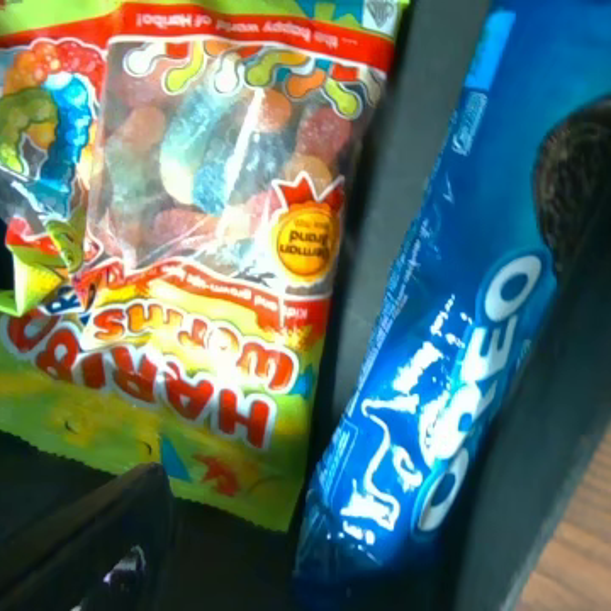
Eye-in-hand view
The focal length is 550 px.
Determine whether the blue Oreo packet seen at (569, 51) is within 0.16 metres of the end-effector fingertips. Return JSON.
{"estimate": true}
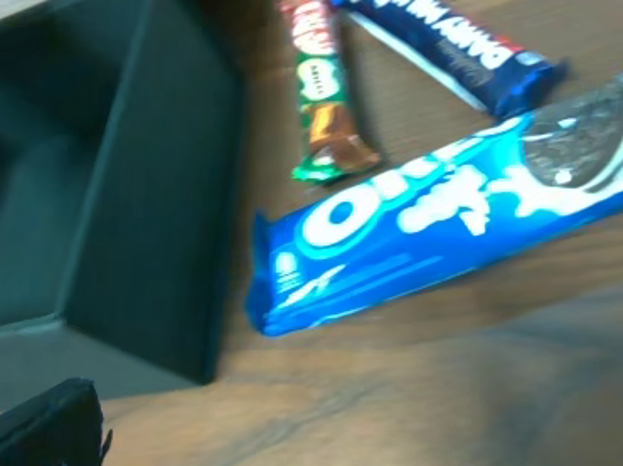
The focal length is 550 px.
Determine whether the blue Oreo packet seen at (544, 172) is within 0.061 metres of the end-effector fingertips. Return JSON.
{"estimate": false}
